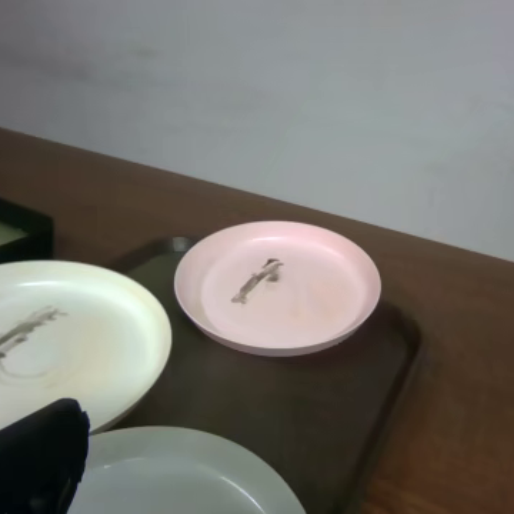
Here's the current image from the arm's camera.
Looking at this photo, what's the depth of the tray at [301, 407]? Approximately 332 millimeters.
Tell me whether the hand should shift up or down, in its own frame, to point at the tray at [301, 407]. Down.
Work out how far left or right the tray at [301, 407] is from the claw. Left by 4 millimeters.
